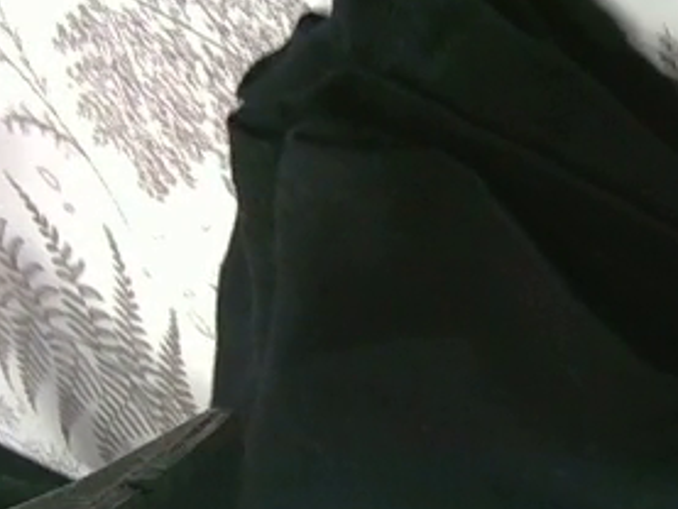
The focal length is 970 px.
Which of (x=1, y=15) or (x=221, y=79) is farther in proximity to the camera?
(x=1, y=15)

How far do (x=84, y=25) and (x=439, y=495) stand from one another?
0.431 feet

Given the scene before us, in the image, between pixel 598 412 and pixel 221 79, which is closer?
pixel 598 412

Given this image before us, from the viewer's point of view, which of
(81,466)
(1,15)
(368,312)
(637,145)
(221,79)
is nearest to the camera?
(637,145)

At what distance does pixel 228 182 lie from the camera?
0.707 feet

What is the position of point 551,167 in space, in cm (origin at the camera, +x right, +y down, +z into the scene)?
(3.2, -1.3, 14.0)

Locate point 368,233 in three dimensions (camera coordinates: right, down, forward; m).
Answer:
(0.005, -0.003, 0.166)

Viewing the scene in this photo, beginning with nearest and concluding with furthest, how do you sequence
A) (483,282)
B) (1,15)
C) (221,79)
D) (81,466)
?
(483,282), (221,79), (1,15), (81,466)

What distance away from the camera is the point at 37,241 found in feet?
0.951

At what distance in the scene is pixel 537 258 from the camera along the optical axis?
0.477 ft

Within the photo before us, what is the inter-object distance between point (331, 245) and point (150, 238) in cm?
8.7

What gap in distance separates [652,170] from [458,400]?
58 mm

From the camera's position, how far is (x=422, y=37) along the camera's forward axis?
149mm

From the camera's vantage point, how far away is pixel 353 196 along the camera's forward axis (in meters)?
0.165

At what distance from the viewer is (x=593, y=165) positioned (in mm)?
139

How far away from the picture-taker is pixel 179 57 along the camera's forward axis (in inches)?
8.27

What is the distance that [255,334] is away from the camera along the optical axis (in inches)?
8.32

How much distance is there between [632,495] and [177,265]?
0.131 m

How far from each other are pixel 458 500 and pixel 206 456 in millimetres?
64

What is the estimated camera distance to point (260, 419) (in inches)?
8.45

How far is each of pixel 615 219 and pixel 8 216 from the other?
20.8 centimetres

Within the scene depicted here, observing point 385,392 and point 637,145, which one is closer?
point 637,145

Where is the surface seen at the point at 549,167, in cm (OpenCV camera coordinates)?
(3.1, -1.3, 14.1)
